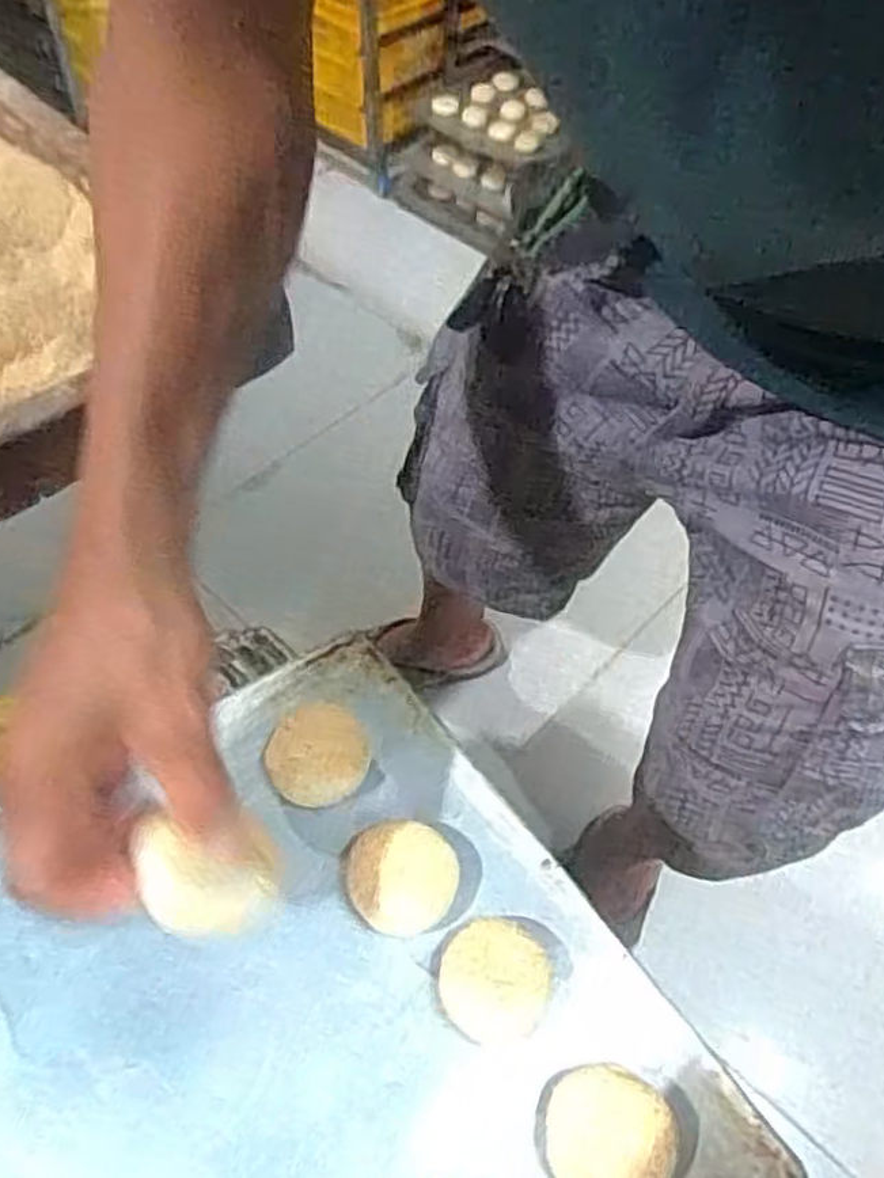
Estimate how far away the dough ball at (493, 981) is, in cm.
38.1
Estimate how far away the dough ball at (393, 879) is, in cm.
40.9
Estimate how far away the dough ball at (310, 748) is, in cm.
44.4
